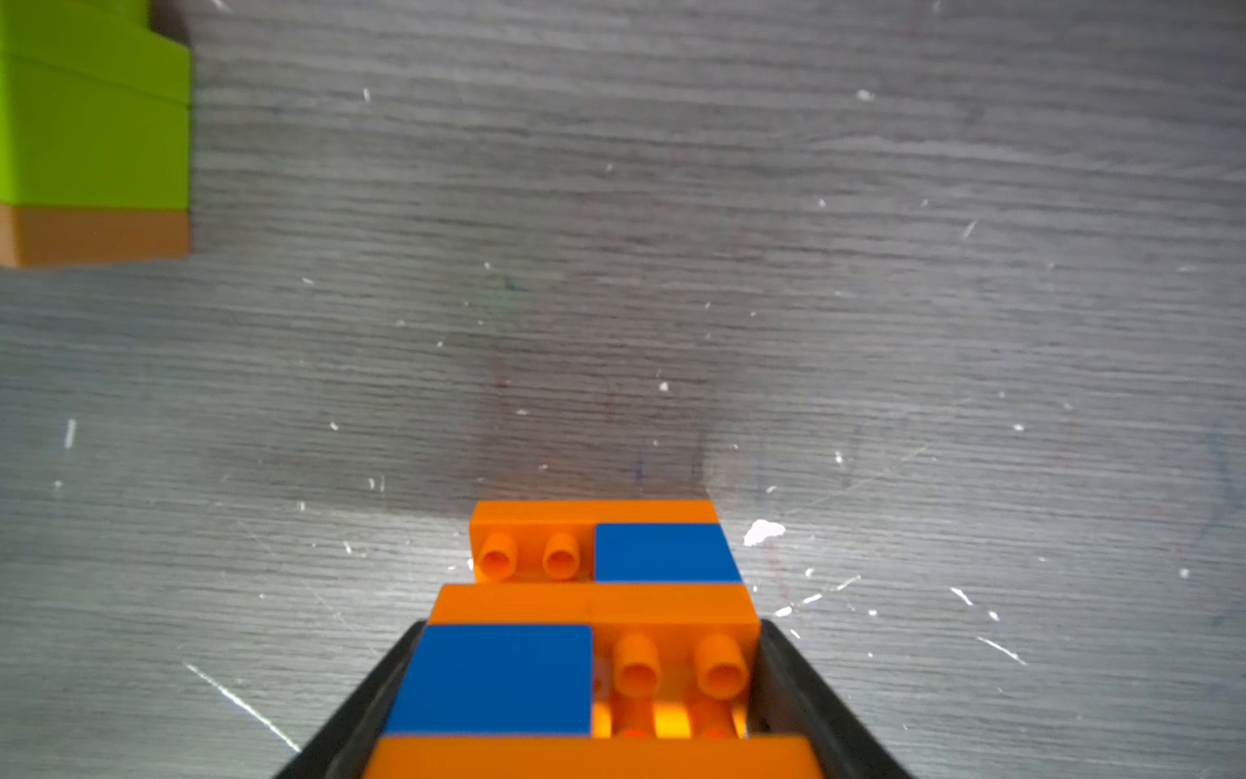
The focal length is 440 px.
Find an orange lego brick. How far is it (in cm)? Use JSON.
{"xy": [564, 750], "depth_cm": 6.2}
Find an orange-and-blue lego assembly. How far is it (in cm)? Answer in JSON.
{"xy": [586, 618], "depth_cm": 8.3}
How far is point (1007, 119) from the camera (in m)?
0.086
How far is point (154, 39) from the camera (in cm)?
7.9
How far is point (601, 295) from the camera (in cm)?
9.9
